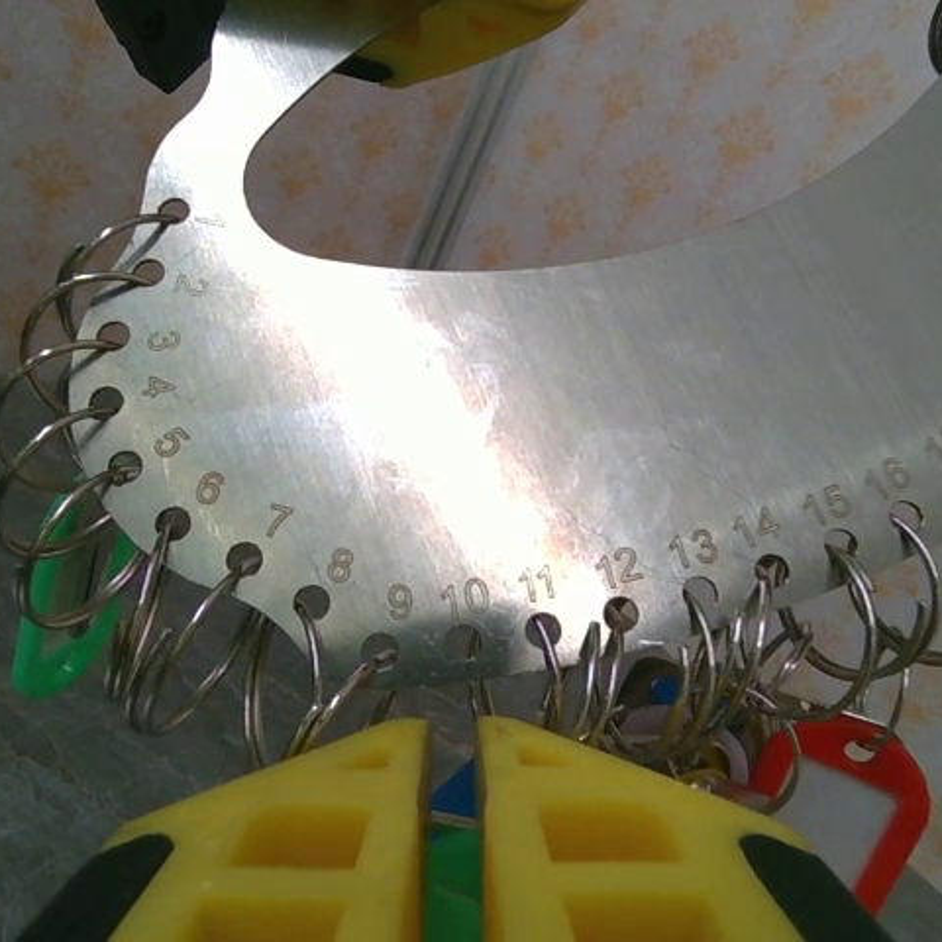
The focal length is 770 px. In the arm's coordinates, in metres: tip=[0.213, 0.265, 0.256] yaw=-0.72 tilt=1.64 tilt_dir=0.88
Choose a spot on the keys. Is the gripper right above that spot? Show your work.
Keys: at (703, 732)
Spot straight below the gripper: (458, 753)
Offset right in the picture ≈ 0.026 m
Offset up in the picture ≈ 0.002 m
Picture right, in the arm's axes = (cos(yaw), sin(yaw)) = (cos(-0.72), sin(-0.72)) = (0.752, -0.659)
Picture up, in the arm's axes = (-sin(yaw), cos(yaw)) = (0.659, 0.752)
Move = offset right · picture right + offset up · picture up = 0.026 · (0.752, -0.659) + 0.002 · (0.659, 0.752) = (0.021, -0.016) m
Target = tip + move = (0.213, 0.265) + (0.021, -0.016) = (0.234, 0.249) m
Length of the move = √(0.021² + (-0.016)²) = 0.026 m
Lined up (within 0.02 m)? 0.026 ≥ 0.02, so no
